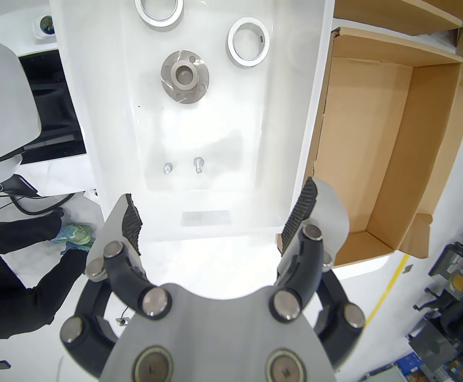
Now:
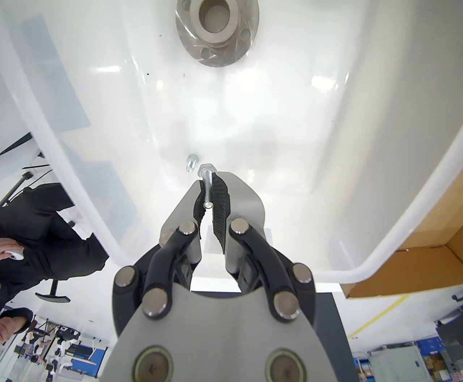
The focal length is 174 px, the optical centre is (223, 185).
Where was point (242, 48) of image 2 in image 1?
[200, 93]
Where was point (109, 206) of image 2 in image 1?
[110, 185]
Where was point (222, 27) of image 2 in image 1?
[189, 82]
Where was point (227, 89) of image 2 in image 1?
[192, 117]
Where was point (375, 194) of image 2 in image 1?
[285, 172]
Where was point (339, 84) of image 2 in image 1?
[259, 115]
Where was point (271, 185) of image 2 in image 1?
[227, 185]
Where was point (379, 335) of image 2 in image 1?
[361, 363]
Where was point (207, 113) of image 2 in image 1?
[179, 132]
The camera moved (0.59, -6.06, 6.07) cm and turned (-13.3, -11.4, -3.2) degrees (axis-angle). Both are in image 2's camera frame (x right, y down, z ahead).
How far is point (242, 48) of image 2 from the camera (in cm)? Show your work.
Match in image 1: (200, 93)
Lens distortion: too large to triangulate
Estimated depth ≈ 11.6 cm
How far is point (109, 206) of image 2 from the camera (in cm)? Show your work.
Match in image 1: (110, 185)
Lens distortion: small
With the camera's turn undone = (110, 185) rotated by (13.3, 11.4, 3.2) degrees = (153, 141)
Shift in y = 141 − 206 = -65 px
Pixels from centre = 141 − 185 = -44 px
Depth = (focal length × move down − pixels from centre × move ahead) / shift = (174 × (-6.06) − (-44) × 6.07) / (-65) = (-1054.44 − (-267.08)) / (-65) = -787.36 / (-65) = 12.1 cm
